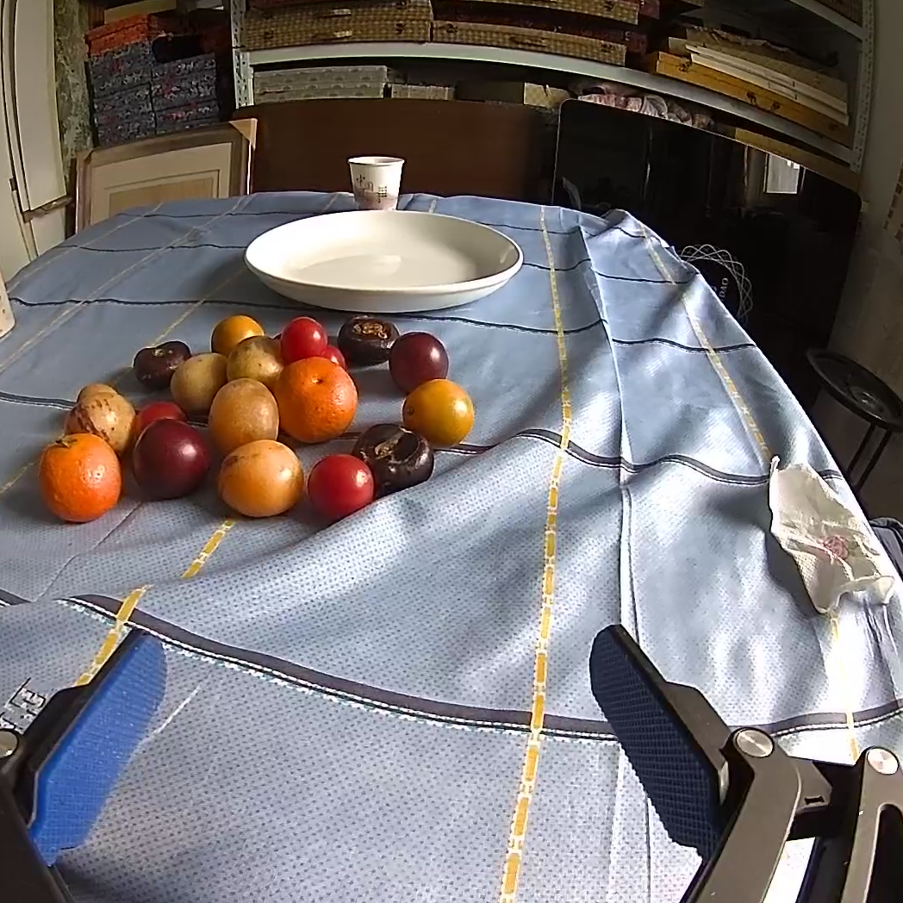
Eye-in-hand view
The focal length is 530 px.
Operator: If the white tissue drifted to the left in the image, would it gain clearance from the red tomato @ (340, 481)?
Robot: No.
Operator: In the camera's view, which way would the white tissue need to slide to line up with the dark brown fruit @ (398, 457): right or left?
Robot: Left.
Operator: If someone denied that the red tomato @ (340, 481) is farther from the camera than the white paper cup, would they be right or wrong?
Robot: Right.
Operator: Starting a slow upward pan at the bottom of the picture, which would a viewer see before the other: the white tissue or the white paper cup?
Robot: The white tissue.
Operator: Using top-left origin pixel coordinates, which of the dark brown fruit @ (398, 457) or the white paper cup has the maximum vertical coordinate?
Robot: The dark brown fruit.
